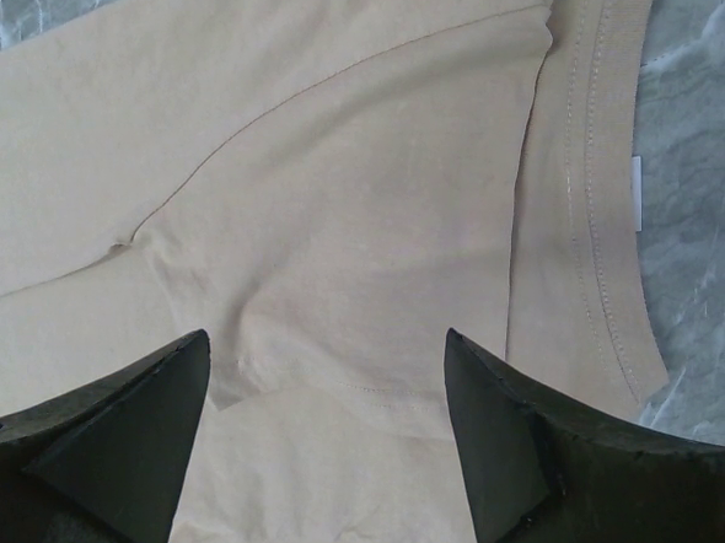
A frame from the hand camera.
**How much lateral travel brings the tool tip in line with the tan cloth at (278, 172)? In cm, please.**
left by 2.6 cm

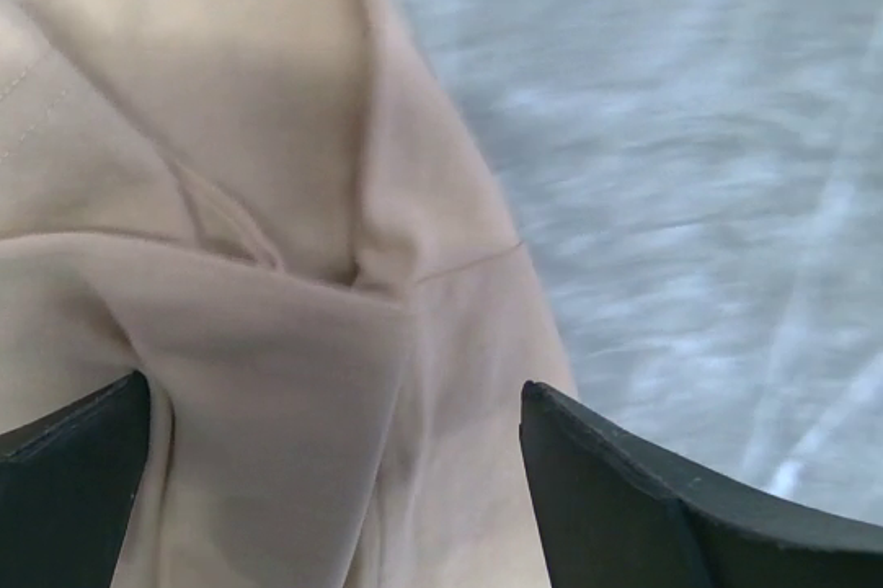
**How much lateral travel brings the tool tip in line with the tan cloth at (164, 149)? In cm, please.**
left by 3.9 cm

